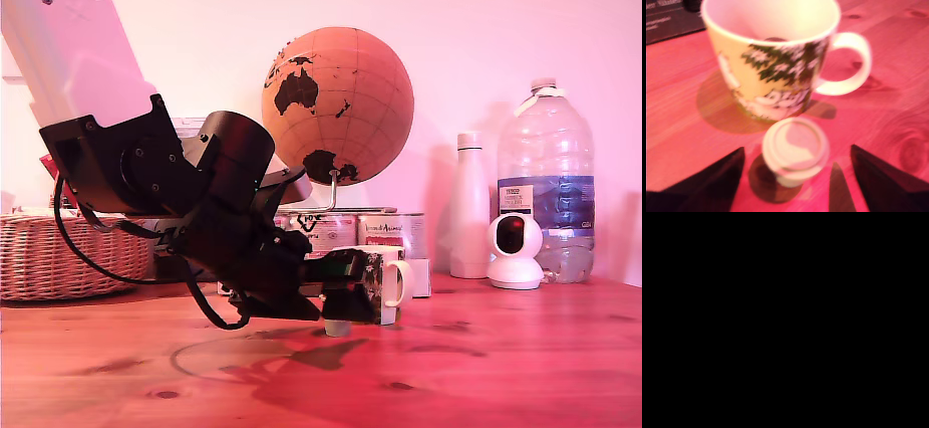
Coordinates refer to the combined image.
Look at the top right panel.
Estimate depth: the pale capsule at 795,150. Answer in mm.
105 mm
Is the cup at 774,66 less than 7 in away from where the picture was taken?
yes
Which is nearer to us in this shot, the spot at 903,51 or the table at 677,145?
the table at 677,145
